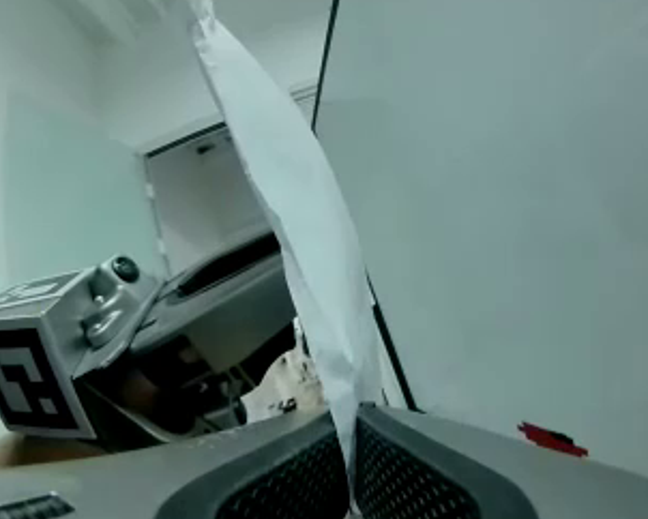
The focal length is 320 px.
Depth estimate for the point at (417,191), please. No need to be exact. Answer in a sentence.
From where the picture was taken, the point at (417,191) is about 45 centimetres away.

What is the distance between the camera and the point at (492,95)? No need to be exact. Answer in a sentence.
Measured from the camera, the point at (492,95) is 25 centimetres away.

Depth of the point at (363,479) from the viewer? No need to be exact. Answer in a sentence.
The point at (363,479) is at a depth of 10 centimetres.

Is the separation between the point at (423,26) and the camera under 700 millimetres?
Yes.

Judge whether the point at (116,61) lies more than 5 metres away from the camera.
No.

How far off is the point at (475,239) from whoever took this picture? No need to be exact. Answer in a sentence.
The distance between the lens and the point at (475,239) is 35 centimetres.

